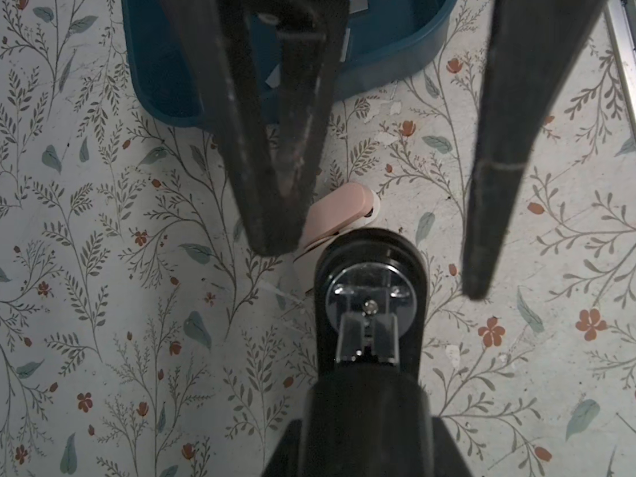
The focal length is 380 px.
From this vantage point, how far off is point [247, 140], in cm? Roughly 8.3 centimeters from the viewpoint.
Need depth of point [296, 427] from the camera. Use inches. Point [296, 427] sits about 3.6 inches away.
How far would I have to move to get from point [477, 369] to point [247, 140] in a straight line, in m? 0.243 meters
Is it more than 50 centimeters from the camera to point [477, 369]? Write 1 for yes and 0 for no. 0
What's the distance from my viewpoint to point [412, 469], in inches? It's about 2.6 inches away.
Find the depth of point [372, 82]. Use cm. The camera is 28.0 centimeters from point [372, 82].
